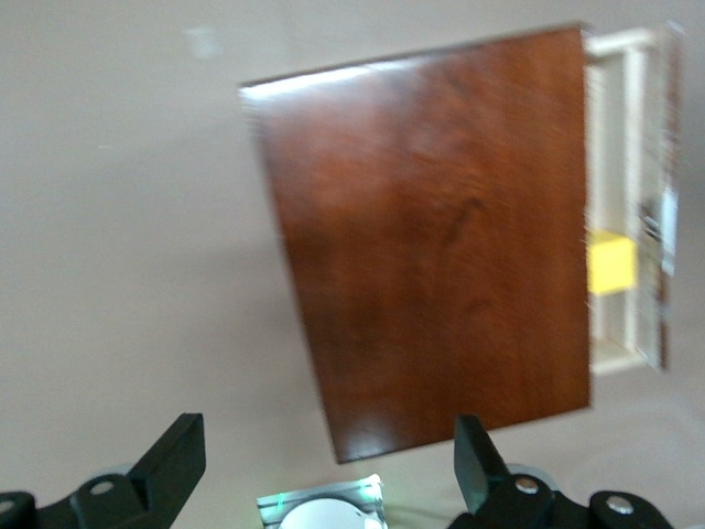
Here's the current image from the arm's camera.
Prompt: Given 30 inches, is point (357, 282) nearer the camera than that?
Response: yep

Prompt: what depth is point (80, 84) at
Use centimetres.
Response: about 46.8 centimetres

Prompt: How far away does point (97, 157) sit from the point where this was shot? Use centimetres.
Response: about 49.2 centimetres

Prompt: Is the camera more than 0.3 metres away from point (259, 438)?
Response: yep

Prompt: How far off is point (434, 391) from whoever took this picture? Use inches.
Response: about 15.3 inches

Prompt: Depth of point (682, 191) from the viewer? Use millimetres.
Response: about 581 millimetres

